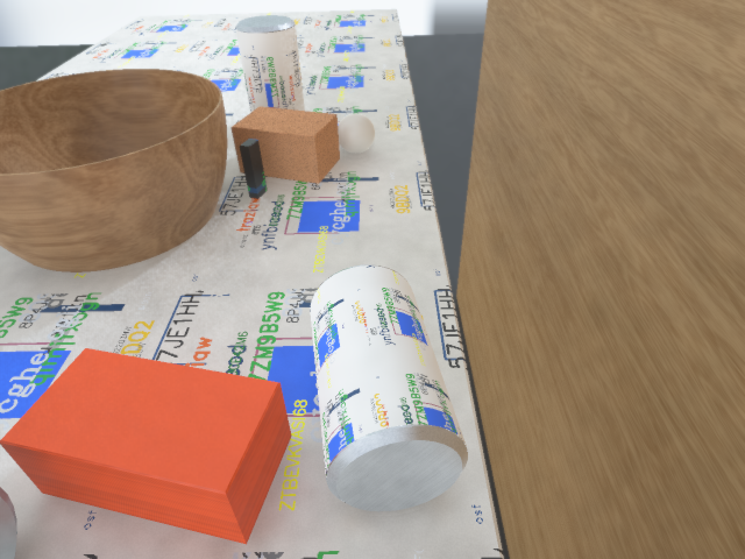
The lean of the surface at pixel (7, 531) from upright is 0°.
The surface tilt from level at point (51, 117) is 81°.
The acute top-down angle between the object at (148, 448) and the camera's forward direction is 75°.
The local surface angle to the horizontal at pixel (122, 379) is 0°.
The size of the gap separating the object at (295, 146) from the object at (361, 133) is 0.5 cm.
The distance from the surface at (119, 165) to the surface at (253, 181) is 15.0 cm.
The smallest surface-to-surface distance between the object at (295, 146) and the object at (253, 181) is 2.7 cm.
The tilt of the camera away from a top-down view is 51°.
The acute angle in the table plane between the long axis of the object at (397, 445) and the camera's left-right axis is 81°.
